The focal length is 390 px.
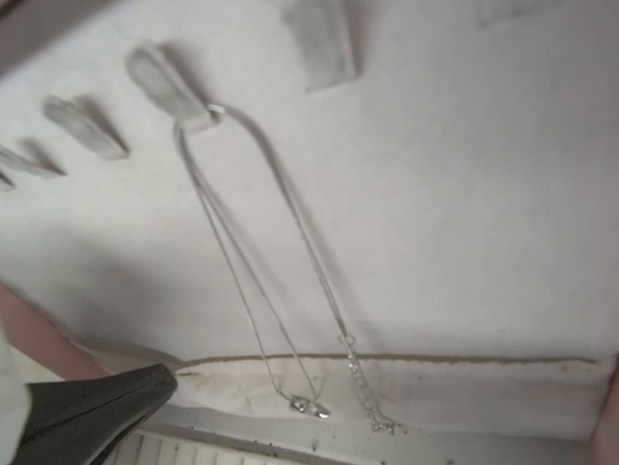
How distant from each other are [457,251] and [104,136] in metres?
0.081

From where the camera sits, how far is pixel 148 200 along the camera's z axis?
0.098 meters

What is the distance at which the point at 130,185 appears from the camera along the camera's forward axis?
0.095 metres

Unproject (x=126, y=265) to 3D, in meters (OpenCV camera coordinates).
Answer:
(-0.063, 0.011, 0.126)

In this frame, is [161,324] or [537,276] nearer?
[537,276]

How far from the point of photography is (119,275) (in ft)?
0.431

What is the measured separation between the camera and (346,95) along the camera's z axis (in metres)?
0.071

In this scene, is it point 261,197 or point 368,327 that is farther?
point 368,327

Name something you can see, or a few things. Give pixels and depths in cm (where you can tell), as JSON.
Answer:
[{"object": "hook", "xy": [170, 80], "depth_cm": 7.1}, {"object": "jewelry chain", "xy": [308, 405]}]

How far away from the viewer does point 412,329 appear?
120 mm

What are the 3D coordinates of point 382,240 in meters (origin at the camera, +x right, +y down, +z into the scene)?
(0.016, 0.003, 0.095)

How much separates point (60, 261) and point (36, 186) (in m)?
0.040

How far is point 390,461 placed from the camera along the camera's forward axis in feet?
0.531

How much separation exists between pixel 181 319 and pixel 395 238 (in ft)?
0.304

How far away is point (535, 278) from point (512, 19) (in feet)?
0.178

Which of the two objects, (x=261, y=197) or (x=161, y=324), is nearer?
(x=261, y=197)

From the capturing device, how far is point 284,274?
4.37 inches

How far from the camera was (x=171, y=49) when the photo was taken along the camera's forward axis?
0.067 m
